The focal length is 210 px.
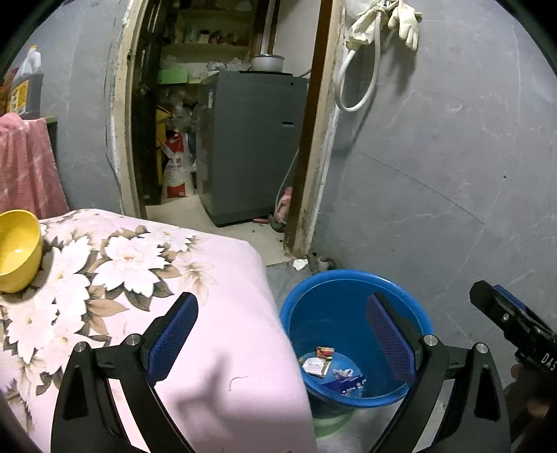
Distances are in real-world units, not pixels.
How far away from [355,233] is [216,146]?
2.442ft

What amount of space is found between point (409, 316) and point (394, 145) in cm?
54.5

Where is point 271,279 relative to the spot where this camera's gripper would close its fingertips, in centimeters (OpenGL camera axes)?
(-3.3, -16.0, -79.1)

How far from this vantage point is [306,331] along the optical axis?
17.53 inches

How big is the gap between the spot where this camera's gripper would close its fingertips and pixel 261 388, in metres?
0.115

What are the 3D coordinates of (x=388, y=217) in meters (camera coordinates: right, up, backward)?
(0.383, 0.062, -0.680)

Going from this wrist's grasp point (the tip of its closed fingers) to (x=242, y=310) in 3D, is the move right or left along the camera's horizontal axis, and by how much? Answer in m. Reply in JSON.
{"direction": "left", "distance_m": 0.042}

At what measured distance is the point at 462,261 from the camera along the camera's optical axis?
1.433 ft

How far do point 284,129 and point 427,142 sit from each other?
0.751m

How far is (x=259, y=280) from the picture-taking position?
299mm

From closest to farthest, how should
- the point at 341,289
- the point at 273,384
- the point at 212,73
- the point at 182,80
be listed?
1. the point at 273,384
2. the point at 341,289
3. the point at 182,80
4. the point at 212,73

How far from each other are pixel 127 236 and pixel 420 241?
0.740 meters

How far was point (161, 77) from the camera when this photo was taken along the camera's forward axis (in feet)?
3.547

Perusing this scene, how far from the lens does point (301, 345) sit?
0.466m

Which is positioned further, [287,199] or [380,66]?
[287,199]

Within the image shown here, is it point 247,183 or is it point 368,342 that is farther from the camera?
point 247,183

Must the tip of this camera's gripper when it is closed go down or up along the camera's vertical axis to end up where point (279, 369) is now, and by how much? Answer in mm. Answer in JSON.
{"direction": "down", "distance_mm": 102}

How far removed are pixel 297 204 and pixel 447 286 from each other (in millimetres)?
703

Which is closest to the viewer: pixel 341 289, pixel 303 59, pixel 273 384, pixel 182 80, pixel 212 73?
pixel 273 384

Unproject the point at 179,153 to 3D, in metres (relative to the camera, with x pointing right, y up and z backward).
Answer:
(-0.697, 0.572, -1.305)

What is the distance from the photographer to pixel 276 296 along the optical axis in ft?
2.768

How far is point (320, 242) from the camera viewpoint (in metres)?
1.042

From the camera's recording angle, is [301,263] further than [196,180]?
No

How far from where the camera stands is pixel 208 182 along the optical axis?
3.686 ft

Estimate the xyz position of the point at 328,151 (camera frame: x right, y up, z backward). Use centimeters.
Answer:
(19.1, 32.4, -77.4)

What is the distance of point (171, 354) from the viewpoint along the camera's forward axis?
7.6 cm

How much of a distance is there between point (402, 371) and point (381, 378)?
0.432 meters
